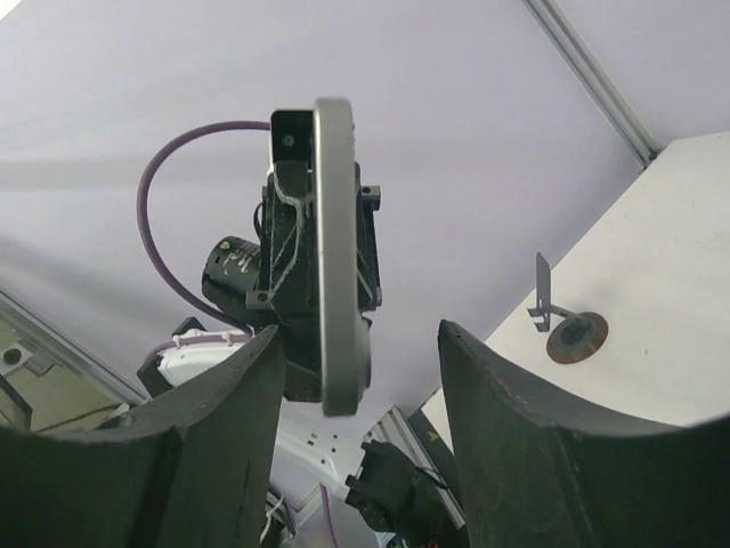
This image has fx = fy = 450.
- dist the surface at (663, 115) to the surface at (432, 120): 43.2 centimetres
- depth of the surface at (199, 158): 74.4 centimetres
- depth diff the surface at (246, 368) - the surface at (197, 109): -62.7 centimetres
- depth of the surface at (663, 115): 81.9 centimetres
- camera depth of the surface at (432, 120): 80.6 centimetres
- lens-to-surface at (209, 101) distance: 73.2 centimetres
